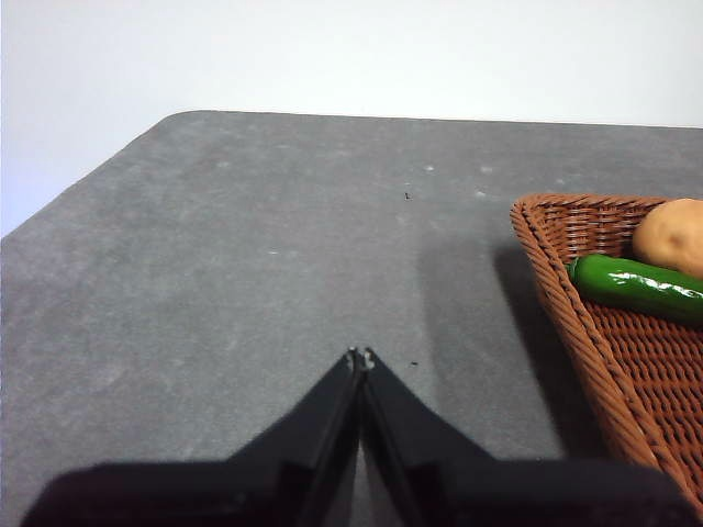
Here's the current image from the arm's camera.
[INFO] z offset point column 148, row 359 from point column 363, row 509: 79 mm
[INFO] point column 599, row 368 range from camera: 222 mm
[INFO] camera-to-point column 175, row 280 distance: 382 mm
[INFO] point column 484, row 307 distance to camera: 360 mm
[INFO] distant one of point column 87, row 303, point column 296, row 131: Point column 296, row 131
